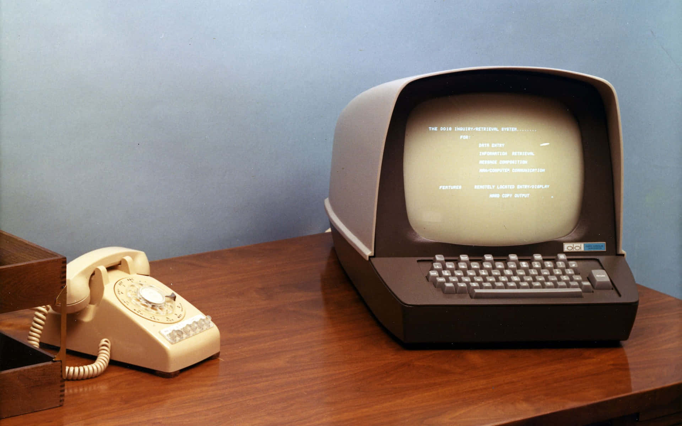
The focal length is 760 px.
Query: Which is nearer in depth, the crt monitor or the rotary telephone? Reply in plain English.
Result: Of the crt monitor and the rotary telephone, the shallower in depth is the rotary telephone.
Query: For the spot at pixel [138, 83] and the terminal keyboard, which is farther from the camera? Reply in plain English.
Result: For the spot at pixel [138, 83] versus the terminal keyboard, the deeper object is the spot at pixel [138, 83].
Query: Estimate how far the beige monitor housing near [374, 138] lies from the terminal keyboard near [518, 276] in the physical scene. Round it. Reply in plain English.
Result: The distance of the terminal keyboard near [518, 276] from the beige monitor housing near [374, 138] is about 34 centimetres.
